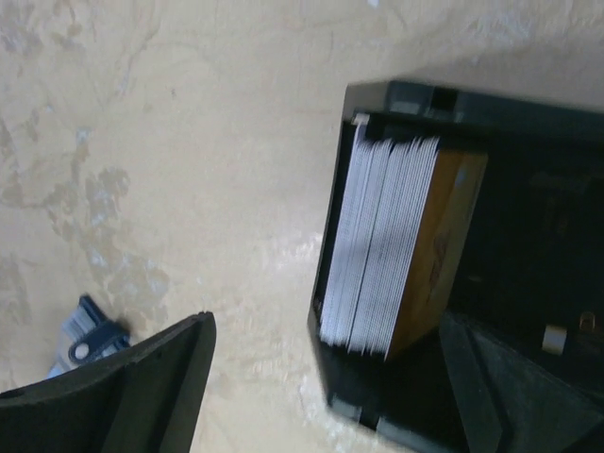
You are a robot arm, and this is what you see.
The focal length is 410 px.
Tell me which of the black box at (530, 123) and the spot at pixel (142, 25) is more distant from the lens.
the spot at pixel (142, 25)

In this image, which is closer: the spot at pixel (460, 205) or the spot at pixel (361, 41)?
the spot at pixel (460, 205)

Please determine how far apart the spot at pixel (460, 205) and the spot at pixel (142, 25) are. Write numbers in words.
ten inches

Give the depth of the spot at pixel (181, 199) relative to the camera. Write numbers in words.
eleven inches

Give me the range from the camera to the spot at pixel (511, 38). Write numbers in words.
seven inches

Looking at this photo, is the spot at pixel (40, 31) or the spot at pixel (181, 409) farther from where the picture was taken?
the spot at pixel (40, 31)

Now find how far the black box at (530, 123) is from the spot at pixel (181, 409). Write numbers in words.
five inches

